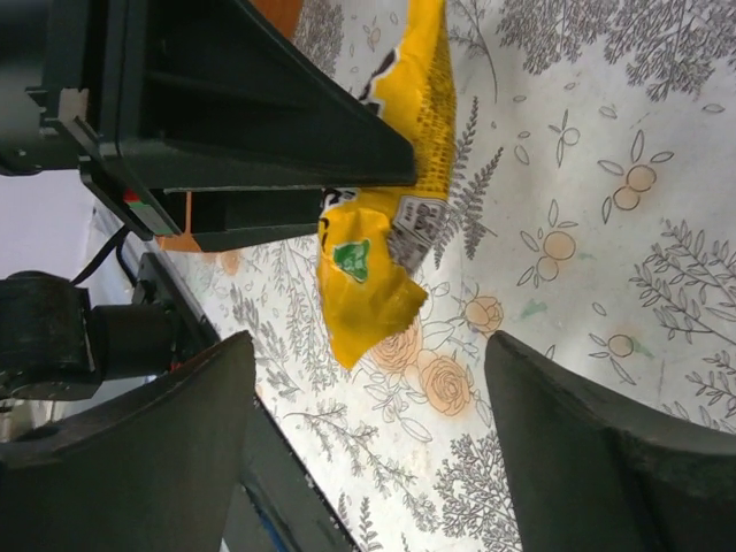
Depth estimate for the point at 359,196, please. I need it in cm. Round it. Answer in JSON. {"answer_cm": 15}
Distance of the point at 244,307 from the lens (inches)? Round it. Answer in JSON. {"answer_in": 14}
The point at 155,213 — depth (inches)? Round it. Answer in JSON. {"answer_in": 6}
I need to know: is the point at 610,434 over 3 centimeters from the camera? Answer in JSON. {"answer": true}
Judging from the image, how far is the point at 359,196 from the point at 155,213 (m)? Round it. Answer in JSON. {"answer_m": 0.07}
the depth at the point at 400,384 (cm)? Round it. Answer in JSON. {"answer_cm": 25}
